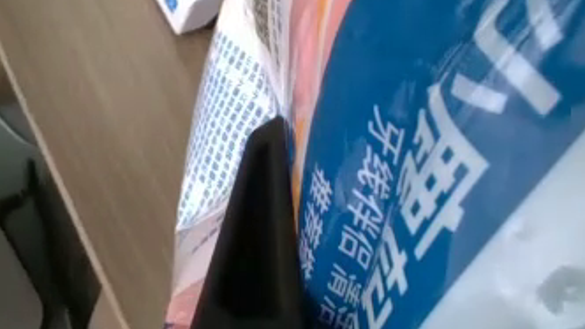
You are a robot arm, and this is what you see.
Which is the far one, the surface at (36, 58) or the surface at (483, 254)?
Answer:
surface at (36, 58)
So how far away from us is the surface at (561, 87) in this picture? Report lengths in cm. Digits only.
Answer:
5.1
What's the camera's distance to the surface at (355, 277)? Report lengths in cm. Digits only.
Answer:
7.6
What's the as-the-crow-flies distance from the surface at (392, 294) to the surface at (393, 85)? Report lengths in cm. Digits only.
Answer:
2.5
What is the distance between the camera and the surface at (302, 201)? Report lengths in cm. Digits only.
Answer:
8.7
